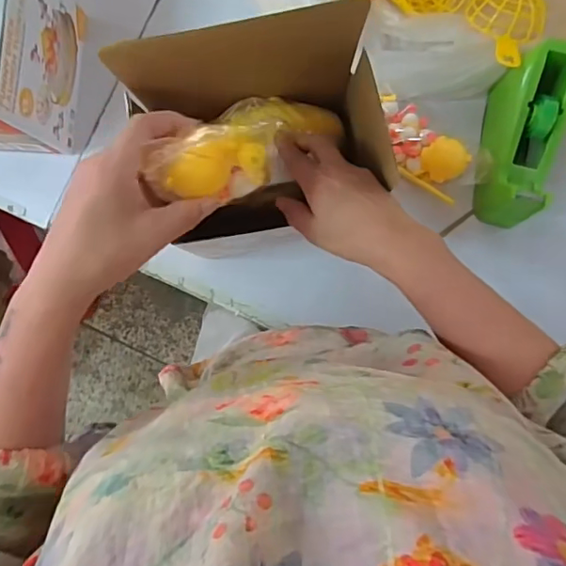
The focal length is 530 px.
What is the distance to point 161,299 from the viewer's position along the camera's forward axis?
4.746ft

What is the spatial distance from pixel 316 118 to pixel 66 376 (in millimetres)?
322

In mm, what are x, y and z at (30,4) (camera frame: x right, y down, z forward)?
(-270, -298, 519)

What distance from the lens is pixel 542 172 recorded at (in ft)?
1.988

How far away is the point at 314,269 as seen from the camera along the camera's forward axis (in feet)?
2.066

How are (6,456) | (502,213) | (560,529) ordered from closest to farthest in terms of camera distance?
(560,529), (6,456), (502,213)

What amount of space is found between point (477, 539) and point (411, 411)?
0.205ft

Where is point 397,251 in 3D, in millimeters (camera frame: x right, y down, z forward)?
(84, -27, 398)

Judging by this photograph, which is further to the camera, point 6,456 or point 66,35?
point 66,35

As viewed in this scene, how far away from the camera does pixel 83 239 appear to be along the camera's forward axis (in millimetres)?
315

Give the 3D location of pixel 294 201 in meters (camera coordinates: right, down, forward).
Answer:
(0.010, -0.080, 0.491)

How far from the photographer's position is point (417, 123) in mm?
643

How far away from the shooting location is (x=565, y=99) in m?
0.579

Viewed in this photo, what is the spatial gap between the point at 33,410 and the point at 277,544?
181 millimetres

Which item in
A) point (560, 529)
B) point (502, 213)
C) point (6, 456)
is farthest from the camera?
point (502, 213)

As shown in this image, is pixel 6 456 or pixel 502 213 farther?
pixel 502 213

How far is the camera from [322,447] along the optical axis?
0.261 meters

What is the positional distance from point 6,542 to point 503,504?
10.52 inches

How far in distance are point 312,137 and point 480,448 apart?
0.292m

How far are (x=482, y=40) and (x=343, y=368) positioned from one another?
459mm

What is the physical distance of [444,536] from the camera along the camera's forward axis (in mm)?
225

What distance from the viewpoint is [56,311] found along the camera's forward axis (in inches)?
12.52
